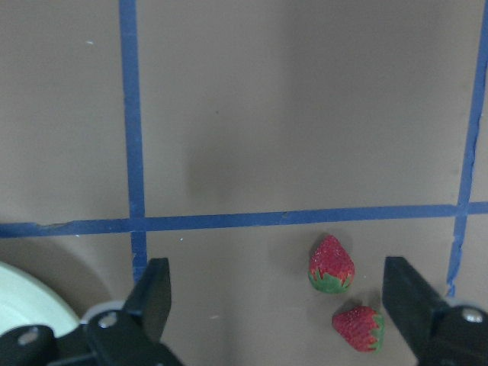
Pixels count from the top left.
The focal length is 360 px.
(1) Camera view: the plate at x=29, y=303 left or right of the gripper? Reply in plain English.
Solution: Going by the photo, left.
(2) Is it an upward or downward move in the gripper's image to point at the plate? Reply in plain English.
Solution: I'd say down.
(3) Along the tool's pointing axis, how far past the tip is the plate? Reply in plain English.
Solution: About 5.0 cm.
